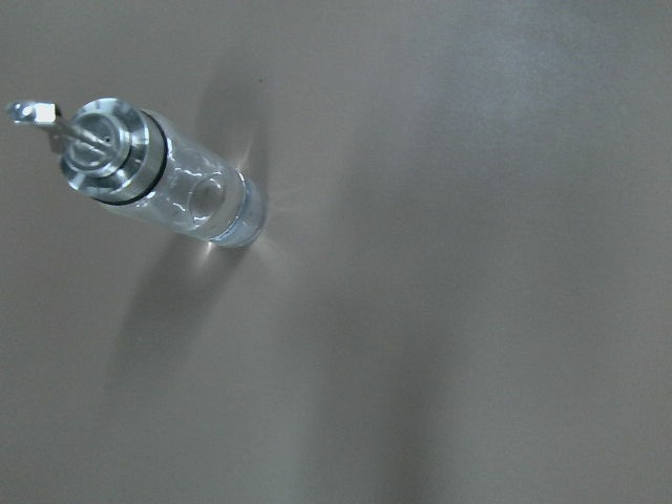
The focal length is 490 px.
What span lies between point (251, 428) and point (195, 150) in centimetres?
22.0

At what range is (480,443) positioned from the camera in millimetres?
352

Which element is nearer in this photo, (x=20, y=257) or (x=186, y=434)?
(x=186, y=434)

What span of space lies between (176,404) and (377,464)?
0.546 feet

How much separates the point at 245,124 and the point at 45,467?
33.4 centimetres

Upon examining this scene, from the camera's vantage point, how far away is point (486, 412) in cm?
35.4

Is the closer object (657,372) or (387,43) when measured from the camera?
(657,372)

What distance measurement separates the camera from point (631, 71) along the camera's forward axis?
0.359m

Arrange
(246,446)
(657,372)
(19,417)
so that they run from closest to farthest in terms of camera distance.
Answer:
(657,372), (246,446), (19,417)

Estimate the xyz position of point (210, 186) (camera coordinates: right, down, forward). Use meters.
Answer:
(-0.079, -0.040, 0.303)

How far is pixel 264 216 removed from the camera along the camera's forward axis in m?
0.391

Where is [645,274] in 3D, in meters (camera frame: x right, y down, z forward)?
(0.219, 0.017, 0.345)

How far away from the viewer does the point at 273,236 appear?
39.3cm

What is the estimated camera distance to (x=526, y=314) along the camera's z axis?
355 millimetres

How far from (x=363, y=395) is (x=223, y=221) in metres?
0.167

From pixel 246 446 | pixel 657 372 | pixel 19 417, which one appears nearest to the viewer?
pixel 657 372

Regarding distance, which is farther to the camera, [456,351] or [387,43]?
[387,43]

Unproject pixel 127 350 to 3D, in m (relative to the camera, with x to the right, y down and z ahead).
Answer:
(-0.175, 0.083, 0.404)

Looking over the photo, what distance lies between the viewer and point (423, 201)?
375 mm

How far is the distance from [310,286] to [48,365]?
23.9 cm

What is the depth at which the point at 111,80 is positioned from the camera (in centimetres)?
43.1

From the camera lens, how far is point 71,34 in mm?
442

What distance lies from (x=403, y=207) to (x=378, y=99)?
0.296 ft
